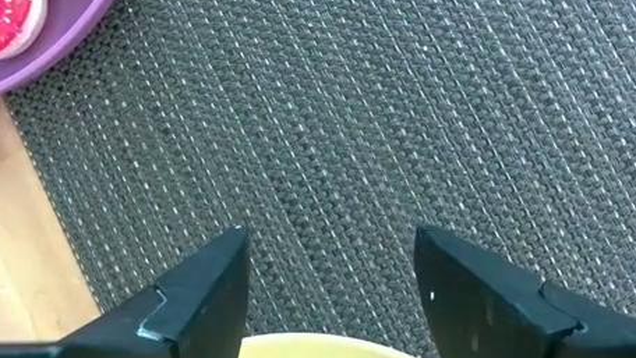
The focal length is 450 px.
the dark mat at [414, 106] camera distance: 0.185 meters
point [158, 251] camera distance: 0.194 meters
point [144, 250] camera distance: 0.195 meters
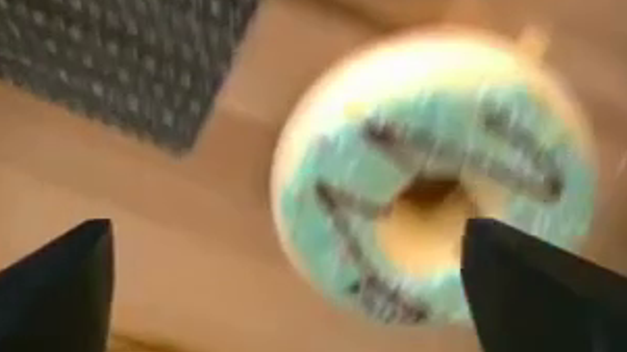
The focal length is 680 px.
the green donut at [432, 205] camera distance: 0.192 meters
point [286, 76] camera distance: 0.186 meters
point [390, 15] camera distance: 0.179 meters
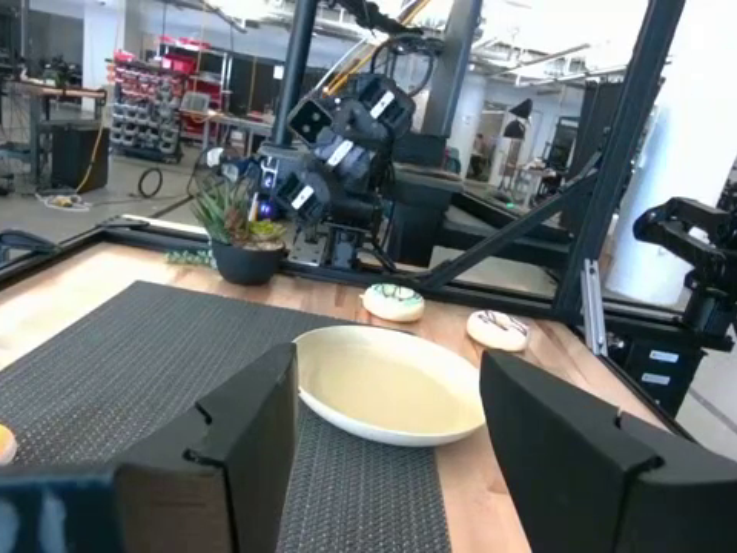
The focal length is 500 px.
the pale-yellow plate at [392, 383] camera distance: 0.440 meters
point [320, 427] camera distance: 0.362 meters
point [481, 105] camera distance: 3.599 meters
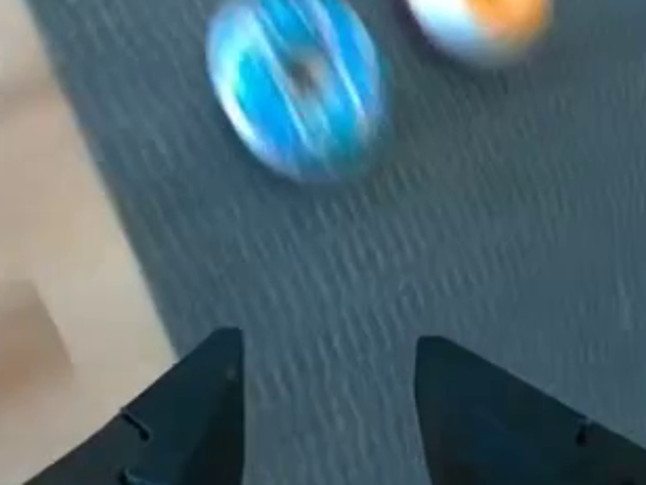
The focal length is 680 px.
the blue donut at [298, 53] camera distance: 0.196 meters
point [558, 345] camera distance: 0.245 meters
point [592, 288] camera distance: 0.255 meters
